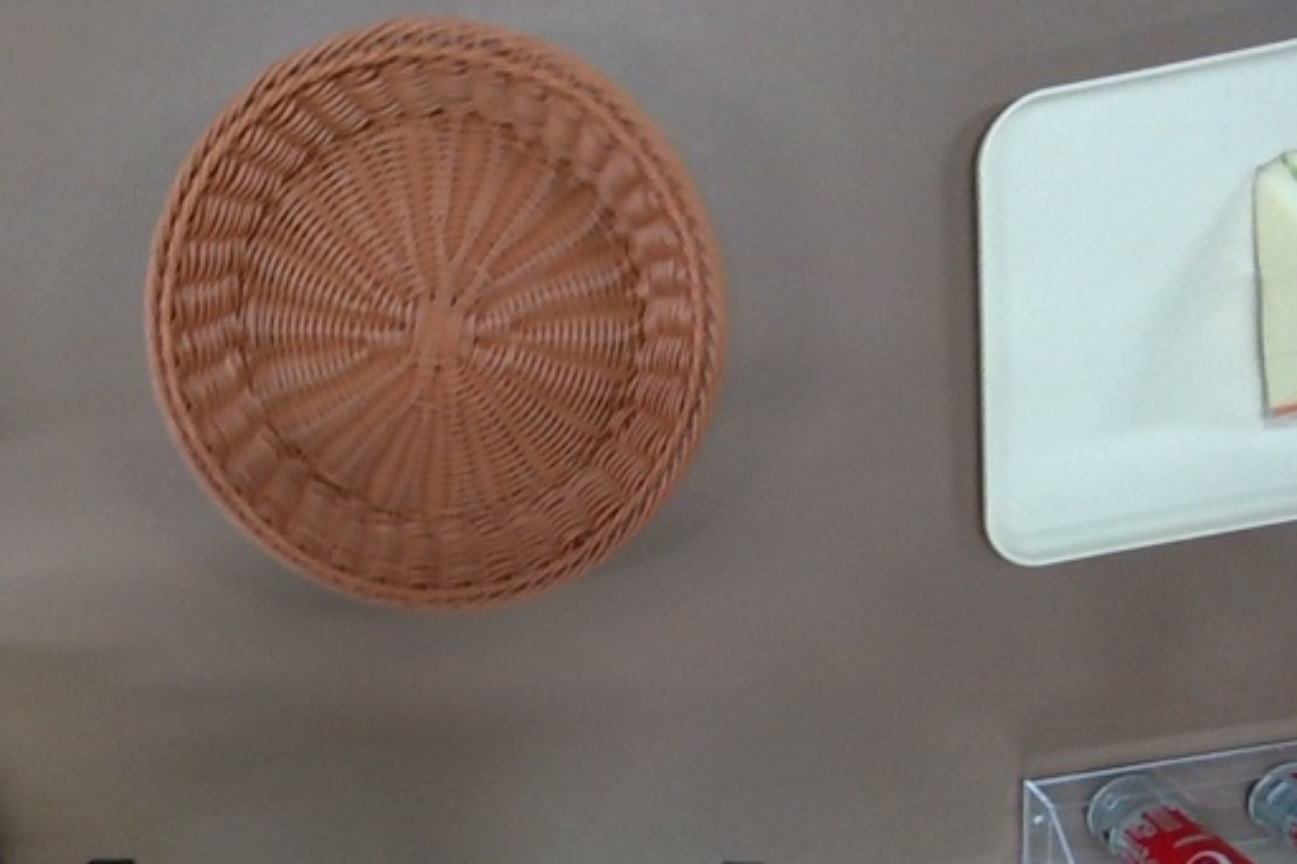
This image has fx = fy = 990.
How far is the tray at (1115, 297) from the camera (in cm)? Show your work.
Real size ≈ 26.5 cm
Opposite edges: (1145, 72), (1145, 546)
Apparent size = 546 - 72 = 474 px
Distance from the camera = focal length × real size / apparent size = 990 × 26.5 / 474 = 55.3 cm
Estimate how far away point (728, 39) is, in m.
0.499
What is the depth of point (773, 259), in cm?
53.7
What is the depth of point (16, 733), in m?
0.636
